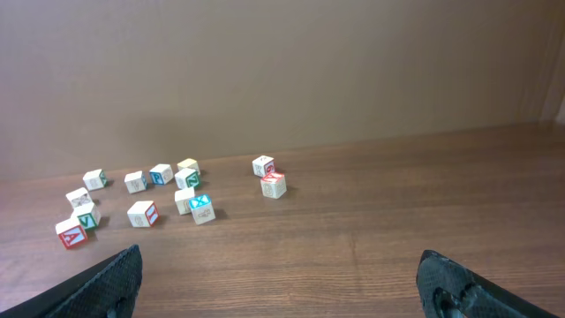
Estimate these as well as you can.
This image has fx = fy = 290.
Question: Taking x as the pixel column, increasing rightward, which object would argmin over x return: the pale cube near (x=183, y=194) or the horse cube near (x=274, y=182)?
Answer: the pale cube

Question: If the picture were rotated 90 degrees clockwise, would the pale cube near (x=183, y=194) appear below or above the horse cube near (x=274, y=182)?
Answer: above

